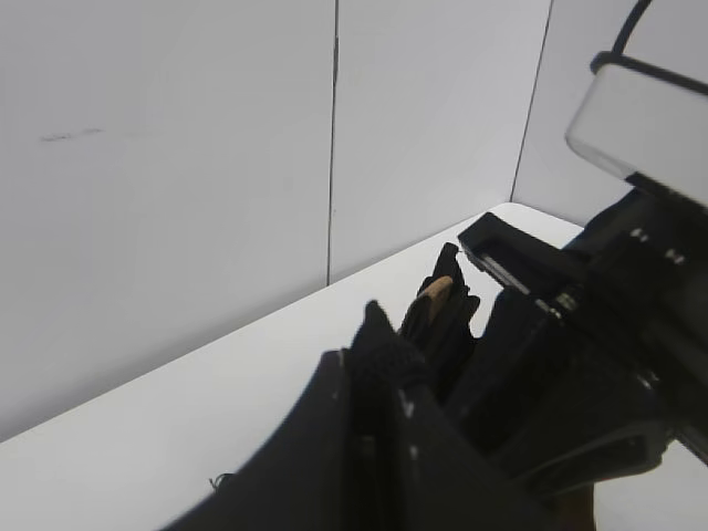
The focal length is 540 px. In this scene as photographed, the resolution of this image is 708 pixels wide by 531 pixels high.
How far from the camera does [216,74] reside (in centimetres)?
40.2

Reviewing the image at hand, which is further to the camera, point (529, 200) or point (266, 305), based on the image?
point (529, 200)

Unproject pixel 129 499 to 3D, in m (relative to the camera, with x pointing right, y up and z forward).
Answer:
(-0.141, -0.159, 0.347)

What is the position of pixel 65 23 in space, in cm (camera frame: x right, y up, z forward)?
(-16.8, 13.1, 32.1)

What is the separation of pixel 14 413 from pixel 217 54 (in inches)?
11.63

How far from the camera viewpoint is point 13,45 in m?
0.307

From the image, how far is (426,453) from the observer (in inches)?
3.08

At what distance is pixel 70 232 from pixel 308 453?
1.146 feet

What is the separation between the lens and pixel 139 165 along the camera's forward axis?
1.270ft

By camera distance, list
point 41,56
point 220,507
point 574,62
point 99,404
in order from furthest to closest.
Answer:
point 574,62, point 99,404, point 41,56, point 220,507

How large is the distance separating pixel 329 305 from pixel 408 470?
1.576ft

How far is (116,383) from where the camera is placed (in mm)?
446

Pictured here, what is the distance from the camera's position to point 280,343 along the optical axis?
49.3 centimetres

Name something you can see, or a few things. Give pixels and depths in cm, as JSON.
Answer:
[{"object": "pale wall", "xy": [165, 165], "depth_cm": 40.1}]

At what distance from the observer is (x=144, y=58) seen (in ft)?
1.183

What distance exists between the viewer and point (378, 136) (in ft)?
1.861

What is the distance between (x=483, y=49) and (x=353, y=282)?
1.040 feet
